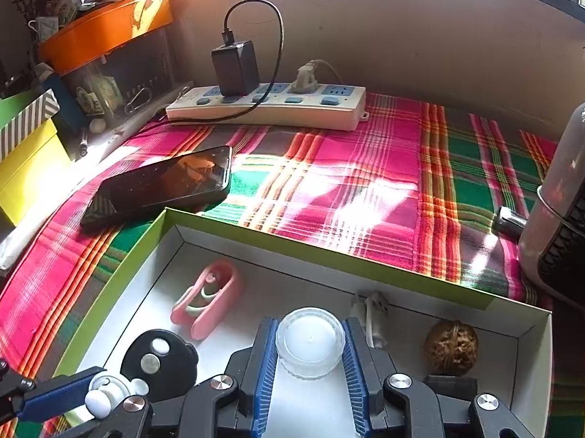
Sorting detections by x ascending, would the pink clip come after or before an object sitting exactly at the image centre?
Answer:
Before.
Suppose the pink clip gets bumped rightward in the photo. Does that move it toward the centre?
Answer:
Yes.
